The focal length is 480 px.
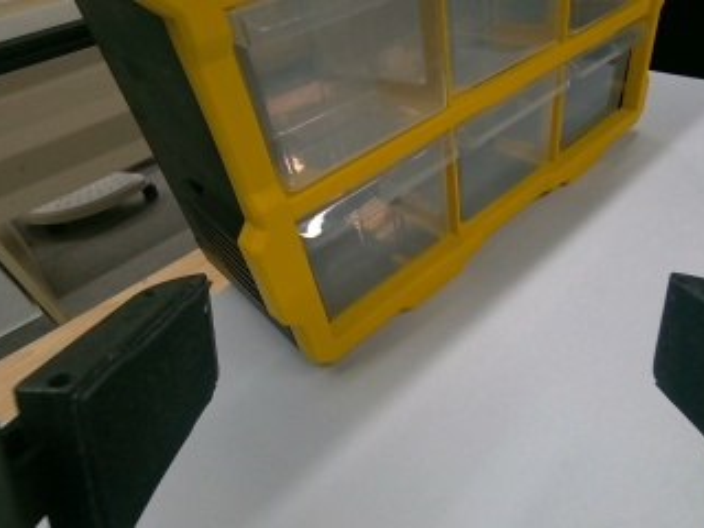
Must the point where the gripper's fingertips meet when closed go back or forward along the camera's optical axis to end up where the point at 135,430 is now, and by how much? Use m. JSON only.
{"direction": "back", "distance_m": 0.045}

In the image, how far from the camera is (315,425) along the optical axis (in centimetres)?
27.3

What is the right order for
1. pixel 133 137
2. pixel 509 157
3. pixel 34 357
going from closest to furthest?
pixel 509 157, pixel 34 357, pixel 133 137

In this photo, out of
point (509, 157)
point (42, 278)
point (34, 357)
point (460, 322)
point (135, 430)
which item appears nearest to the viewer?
point (135, 430)

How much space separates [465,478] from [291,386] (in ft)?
0.385

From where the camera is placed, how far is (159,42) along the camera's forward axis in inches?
7.66

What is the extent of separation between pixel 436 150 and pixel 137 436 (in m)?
0.243

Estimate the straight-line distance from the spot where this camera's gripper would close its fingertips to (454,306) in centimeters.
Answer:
21.4

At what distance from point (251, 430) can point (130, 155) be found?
1214 millimetres

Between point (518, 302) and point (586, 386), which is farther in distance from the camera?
point (518, 302)

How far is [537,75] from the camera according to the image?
0.316 m

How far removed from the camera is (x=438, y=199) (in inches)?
12.41

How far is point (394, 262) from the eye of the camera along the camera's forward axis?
0.315 m

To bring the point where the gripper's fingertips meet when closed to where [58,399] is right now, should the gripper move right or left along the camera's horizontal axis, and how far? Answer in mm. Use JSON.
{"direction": "left", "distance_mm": 52}

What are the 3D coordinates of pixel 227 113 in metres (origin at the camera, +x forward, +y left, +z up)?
(0.192, 0.049, 0.060)

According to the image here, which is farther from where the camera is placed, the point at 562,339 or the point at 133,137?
the point at 133,137

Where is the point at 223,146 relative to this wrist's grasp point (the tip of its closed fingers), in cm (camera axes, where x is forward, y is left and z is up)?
(9.1, 7.1, 5.7)

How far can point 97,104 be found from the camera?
120.4cm

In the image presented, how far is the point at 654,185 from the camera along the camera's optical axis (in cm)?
37.7

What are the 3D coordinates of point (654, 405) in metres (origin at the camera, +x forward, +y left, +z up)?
(0.240, -0.160, -0.075)

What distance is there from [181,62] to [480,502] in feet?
0.763

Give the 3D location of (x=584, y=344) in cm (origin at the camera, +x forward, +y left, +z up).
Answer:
(27.8, -14.0, -4.8)

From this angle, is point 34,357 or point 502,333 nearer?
point 502,333

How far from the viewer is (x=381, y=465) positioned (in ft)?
0.811

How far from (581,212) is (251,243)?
0.273m

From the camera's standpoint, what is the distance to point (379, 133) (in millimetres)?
249

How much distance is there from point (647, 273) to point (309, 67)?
25.7 cm
